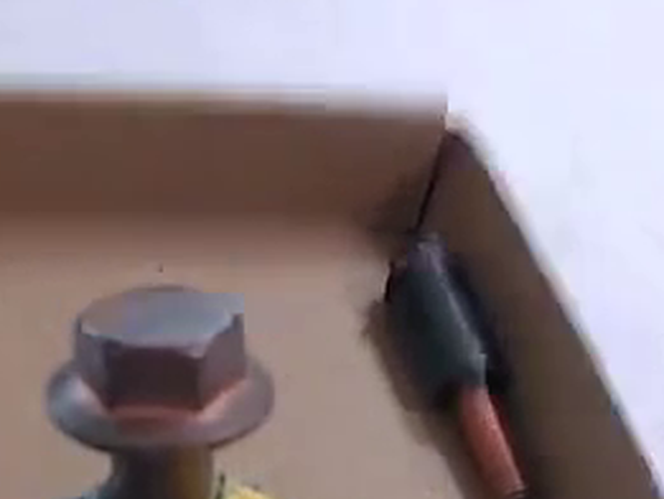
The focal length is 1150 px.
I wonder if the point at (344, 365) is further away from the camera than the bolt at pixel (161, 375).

yep

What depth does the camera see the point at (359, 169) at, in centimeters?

31.1 centimeters

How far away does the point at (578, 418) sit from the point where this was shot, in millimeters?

252 millimeters

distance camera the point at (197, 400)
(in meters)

0.106 meters

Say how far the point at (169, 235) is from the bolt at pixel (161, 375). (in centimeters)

20.6 centimeters

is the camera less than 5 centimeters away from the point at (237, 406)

nope

